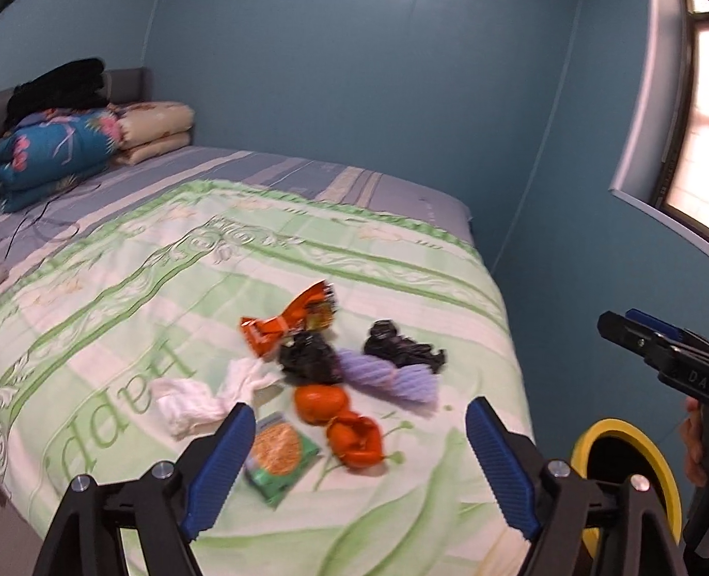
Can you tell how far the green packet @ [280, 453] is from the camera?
Roughly 237 mm from the viewpoint.
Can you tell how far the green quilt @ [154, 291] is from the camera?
Roughly 461 mm from the viewpoint.
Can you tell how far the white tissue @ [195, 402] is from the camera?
Roughly 273 mm from the viewpoint.
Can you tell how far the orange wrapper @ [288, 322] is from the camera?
Roughly 420 mm from the viewpoint.
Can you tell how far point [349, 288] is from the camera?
Roughly 562 mm from the viewpoint.
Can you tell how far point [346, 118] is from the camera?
Roughly 1587 mm from the viewpoint.
